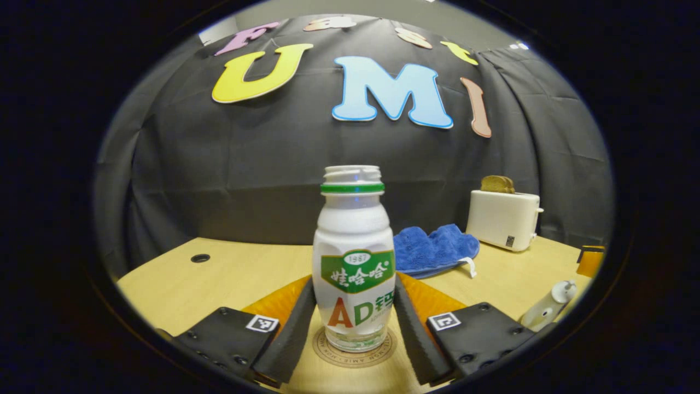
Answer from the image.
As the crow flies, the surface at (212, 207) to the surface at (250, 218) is 14 cm.
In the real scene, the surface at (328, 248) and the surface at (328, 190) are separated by 4 cm, point to point.
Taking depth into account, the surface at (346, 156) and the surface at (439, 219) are 32 cm apart.
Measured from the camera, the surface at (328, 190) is 10 cm away.
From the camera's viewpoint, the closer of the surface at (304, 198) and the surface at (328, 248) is the surface at (328, 248).
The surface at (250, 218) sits 40 cm from the camera.
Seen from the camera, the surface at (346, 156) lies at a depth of 40 cm.
